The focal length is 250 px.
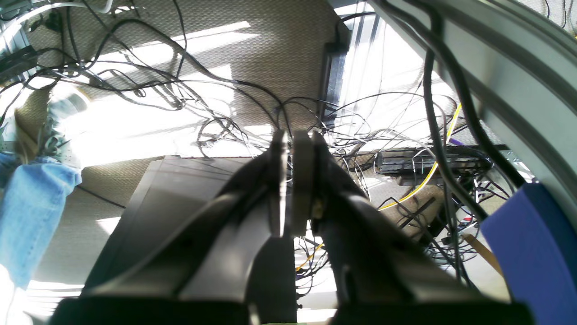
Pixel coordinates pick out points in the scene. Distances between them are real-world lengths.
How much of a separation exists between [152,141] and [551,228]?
0.884 metres

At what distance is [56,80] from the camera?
63.9 cm

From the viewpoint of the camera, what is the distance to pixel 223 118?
2.348 feet

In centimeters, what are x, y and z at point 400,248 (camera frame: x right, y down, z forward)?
(2.7, 2.1, 6.2)

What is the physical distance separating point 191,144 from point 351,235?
31.24 inches

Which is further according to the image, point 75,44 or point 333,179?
point 75,44

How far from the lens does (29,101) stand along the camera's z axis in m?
0.684

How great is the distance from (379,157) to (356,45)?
1.299ft

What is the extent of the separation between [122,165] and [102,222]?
0.383 m

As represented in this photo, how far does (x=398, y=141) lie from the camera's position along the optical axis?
784 mm

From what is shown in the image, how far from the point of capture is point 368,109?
69.2cm

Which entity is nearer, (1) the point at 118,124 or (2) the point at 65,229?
(1) the point at 118,124

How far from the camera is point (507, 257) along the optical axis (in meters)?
0.144

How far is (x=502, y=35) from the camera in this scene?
0.163m

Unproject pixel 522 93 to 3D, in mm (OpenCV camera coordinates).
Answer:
(144, -45, 152)

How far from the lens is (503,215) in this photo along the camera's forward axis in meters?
0.147

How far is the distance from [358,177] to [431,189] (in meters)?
0.320

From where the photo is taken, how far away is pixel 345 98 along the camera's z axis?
654 mm

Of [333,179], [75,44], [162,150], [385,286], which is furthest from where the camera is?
[162,150]

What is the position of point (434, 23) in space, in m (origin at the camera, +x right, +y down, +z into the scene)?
(0.128, -0.127, 0.218)

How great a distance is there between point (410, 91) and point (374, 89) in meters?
0.100

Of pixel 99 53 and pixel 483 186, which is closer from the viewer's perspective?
pixel 99 53

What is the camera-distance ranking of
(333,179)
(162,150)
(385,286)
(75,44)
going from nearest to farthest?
(385,286)
(333,179)
(75,44)
(162,150)
